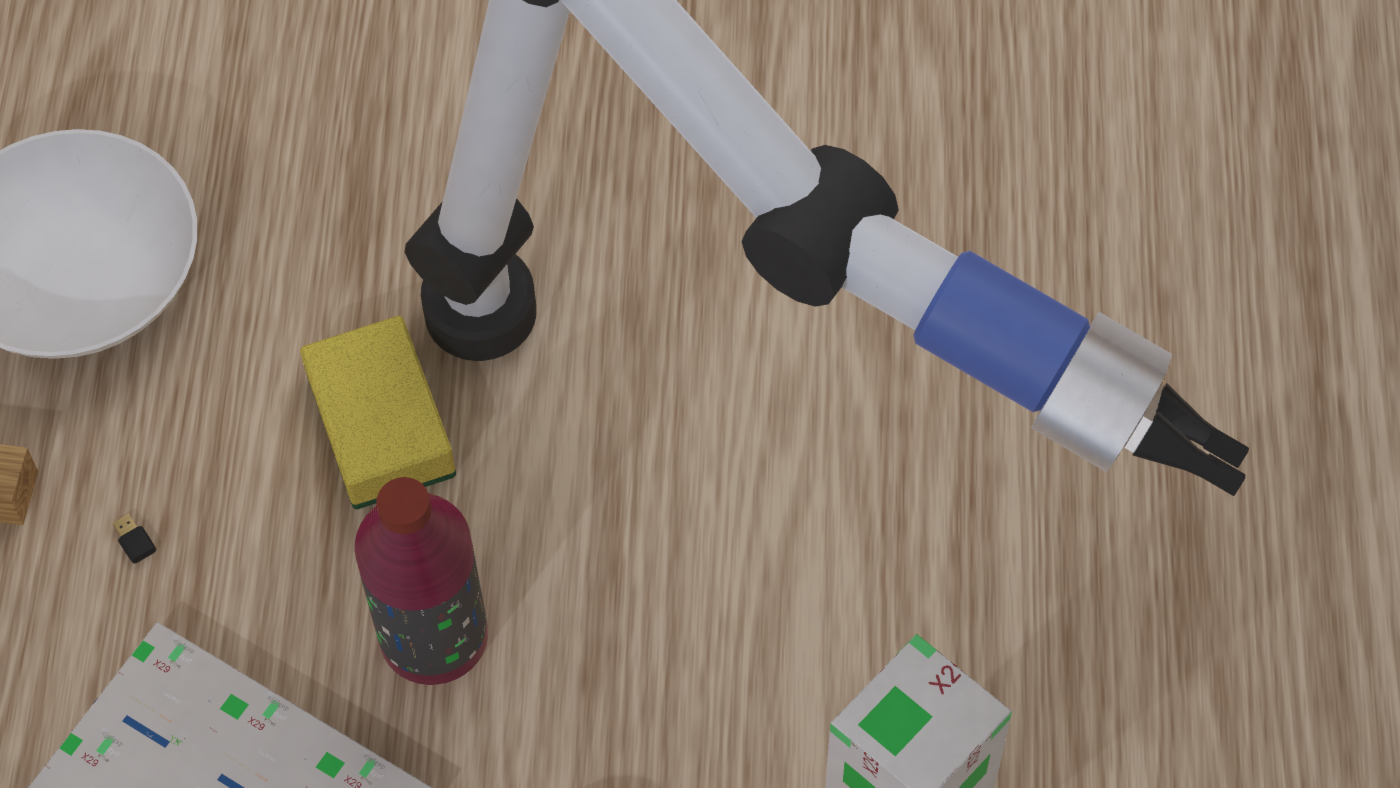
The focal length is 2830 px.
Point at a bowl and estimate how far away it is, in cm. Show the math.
Position in the image: (88, 241)
Edges: (98, 131), (98, 351)
Apparent size = 351 - 131 = 220 px
Actual size ~ 15.4 cm
Depth = focal length * actual size / apparent size = 2830 * 15.4 / 220 = 198.1 cm
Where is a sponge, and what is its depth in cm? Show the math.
Position in the image: (377, 409)
Edges: (326, 430), (430, 393)
Apparent size = sqrt((430 - 326)**2 + (430 - 393)**2) = 110 px
Actual size ~ 7.0 cm
Depth = focal length * actual size / apparent size = 2830 * 7.0 / 110 = 180.1 cm
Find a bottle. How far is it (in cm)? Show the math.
Position in the image: (421, 584)
Edges: (365, 591), (476, 569)
Apparent size = sqrt((476 - 365)**2 + (591 - 569)**2) = 113 px
Actual size ~ 6.6 cm
Depth = focal length * actual size / apparent size = 2830 * 6.6 / 113 = 165.3 cm
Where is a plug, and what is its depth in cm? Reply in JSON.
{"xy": [134, 539], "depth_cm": 179.5}
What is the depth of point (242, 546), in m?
1.80
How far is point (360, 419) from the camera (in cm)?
180.1
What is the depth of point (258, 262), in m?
1.90
